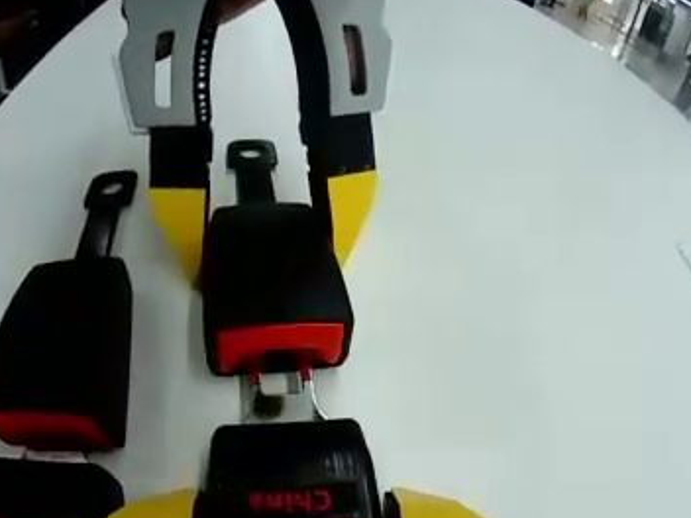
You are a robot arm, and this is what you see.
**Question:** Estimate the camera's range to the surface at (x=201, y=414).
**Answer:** 13.4 centimeters from the camera.

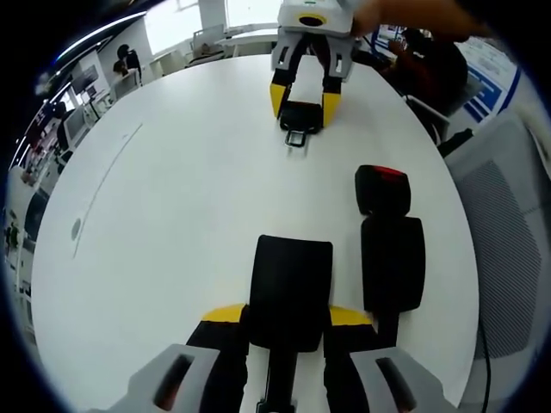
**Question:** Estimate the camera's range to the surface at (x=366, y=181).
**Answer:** 14.3 centimeters from the camera.

